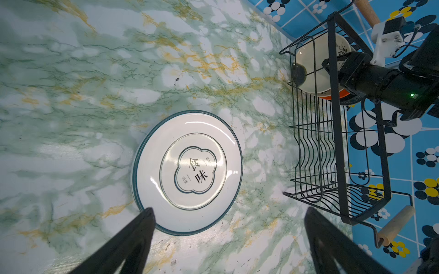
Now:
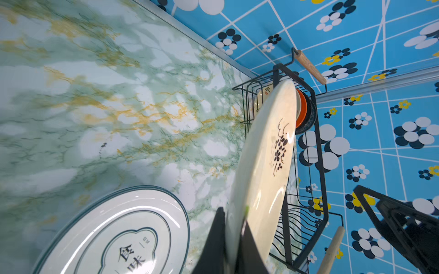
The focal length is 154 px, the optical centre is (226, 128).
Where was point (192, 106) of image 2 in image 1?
[243, 62]
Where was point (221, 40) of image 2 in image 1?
[270, 5]
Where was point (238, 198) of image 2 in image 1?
moved
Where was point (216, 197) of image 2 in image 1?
[263, 151]
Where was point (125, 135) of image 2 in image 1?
[192, 75]
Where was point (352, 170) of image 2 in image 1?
[426, 154]
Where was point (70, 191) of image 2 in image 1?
[155, 108]
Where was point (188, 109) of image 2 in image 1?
[239, 64]
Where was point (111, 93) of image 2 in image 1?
[182, 39]
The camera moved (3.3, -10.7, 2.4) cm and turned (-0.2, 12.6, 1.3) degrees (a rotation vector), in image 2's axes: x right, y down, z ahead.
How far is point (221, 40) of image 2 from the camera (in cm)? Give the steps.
Same point in image 1: (270, 5)
Lens distortion: small, but non-square pixels can throw off triangulation
Estimated depth ≈ 44.5 cm
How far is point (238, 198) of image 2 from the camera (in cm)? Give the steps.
Same point in image 1: it moved, so can't triangulate
Estimated depth ≈ 7.3 cm
